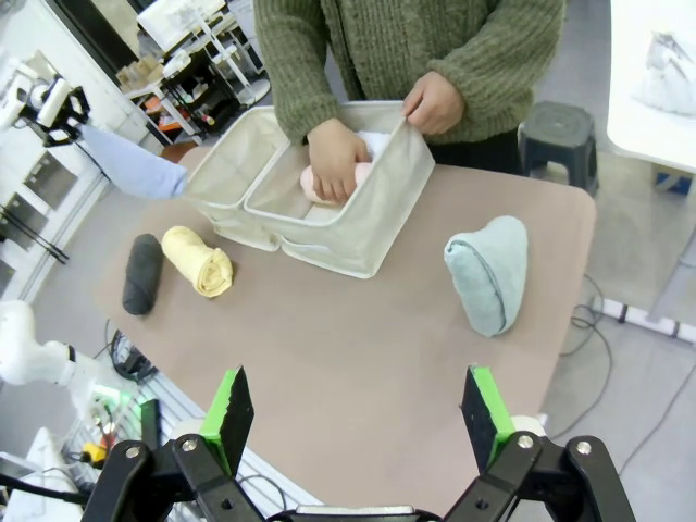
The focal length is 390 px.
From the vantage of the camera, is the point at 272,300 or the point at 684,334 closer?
the point at 272,300

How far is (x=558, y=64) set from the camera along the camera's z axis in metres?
2.013

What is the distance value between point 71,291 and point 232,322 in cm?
320.8

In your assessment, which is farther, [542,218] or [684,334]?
[684,334]

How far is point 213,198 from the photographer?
850 mm

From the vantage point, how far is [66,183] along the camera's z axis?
134.14 inches

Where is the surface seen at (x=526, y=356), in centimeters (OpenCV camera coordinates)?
(23.4, 11.2, 47.9)

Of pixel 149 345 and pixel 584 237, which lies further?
pixel 149 345

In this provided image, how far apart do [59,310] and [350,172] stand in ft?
11.640

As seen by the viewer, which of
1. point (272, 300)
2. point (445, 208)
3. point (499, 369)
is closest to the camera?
point (499, 369)

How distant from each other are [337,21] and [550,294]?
600 millimetres

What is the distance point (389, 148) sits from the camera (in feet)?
1.922

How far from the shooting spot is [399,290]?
1.999 ft

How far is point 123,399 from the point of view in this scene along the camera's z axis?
3.026ft

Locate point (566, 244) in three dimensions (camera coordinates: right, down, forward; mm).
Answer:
(326, -41, 533)

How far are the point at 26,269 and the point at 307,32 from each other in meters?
4.276

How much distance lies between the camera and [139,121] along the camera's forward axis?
3.916m

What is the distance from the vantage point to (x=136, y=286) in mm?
815

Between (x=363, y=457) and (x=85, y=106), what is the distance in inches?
29.39

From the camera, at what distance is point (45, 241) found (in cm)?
332.7

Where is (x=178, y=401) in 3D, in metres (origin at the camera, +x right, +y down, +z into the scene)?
(-0.415, 0.317, 0.867)

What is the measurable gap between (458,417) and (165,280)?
28.65 inches

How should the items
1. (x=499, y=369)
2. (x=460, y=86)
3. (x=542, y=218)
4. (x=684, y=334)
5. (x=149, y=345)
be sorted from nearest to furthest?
(x=499, y=369)
(x=460, y=86)
(x=542, y=218)
(x=149, y=345)
(x=684, y=334)
